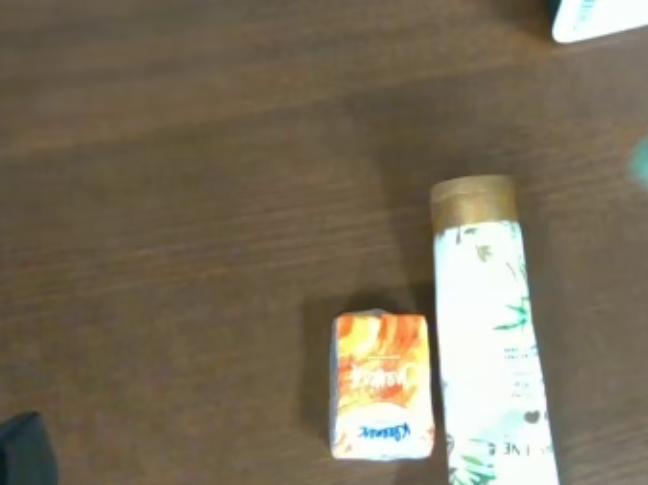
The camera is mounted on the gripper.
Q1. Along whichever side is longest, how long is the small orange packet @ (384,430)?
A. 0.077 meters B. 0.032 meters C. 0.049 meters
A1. A

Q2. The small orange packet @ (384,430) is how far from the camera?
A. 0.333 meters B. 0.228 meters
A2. A

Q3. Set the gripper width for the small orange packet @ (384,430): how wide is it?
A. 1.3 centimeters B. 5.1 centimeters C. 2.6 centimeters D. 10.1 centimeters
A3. B

